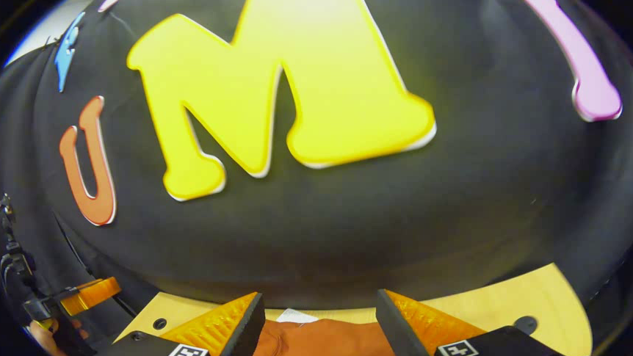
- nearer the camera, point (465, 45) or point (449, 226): Point (465, 45)
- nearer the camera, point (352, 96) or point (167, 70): Point (352, 96)
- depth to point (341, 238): 26.4 cm
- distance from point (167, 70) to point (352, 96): 26.2 cm
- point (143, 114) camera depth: 27.9 cm
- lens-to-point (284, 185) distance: 25.4 cm
